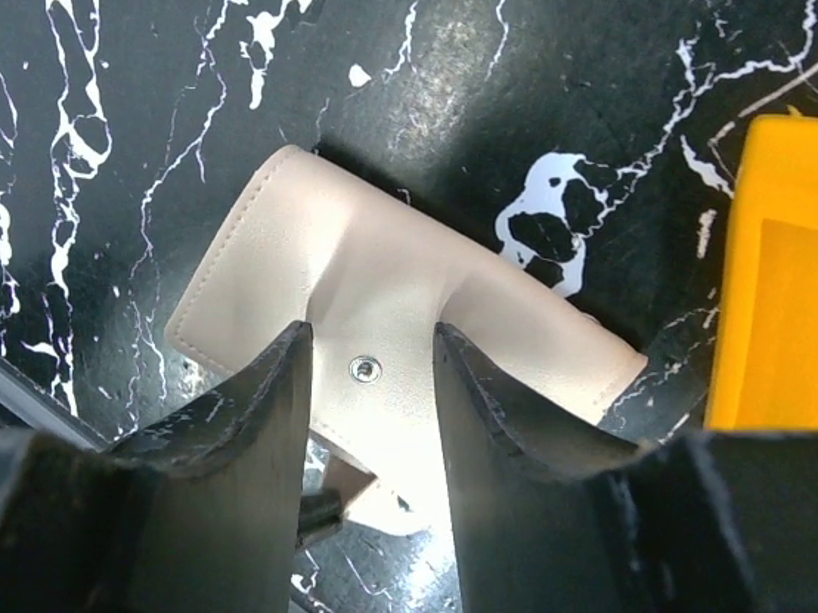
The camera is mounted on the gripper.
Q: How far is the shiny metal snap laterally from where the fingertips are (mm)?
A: Left by 3 mm
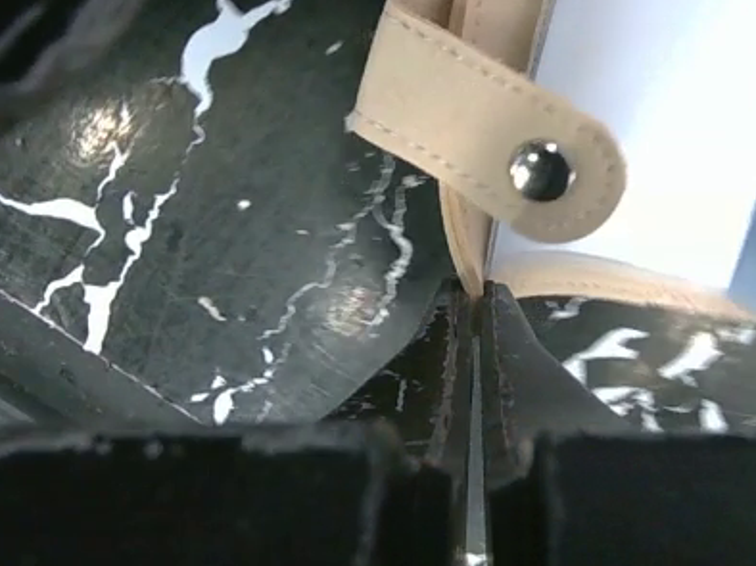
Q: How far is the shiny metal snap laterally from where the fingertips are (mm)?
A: Right by 10 mm
